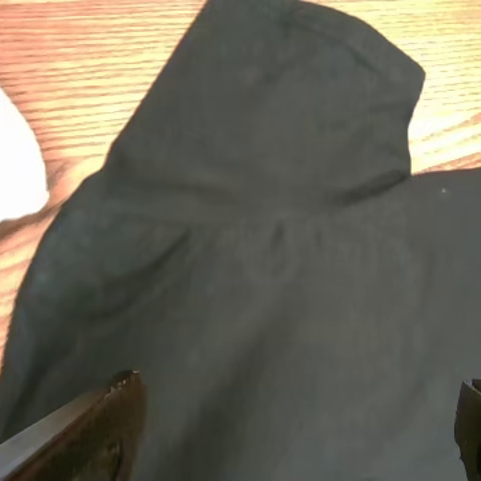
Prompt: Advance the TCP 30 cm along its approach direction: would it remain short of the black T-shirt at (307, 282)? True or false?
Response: false

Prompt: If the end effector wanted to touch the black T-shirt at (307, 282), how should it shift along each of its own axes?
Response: right 0.2 cm / down 6.4 cm / forward 15.1 cm

